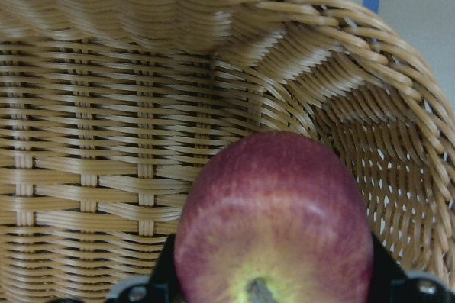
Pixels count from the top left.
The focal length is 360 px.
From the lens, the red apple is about 4.3 in away.
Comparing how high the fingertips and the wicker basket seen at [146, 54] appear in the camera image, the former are lower.
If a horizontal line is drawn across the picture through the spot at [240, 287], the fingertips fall above it.
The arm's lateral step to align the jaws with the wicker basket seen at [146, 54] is 2.5 in left.
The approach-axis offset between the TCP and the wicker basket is 1.6 in.
